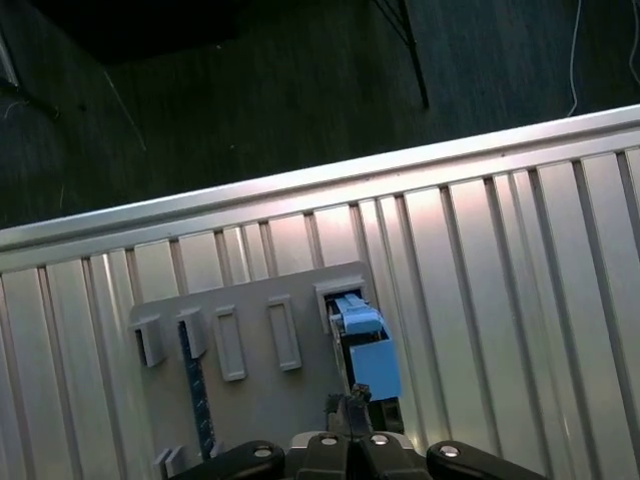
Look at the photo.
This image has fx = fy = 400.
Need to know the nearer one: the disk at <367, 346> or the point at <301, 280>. the disk at <367, 346>
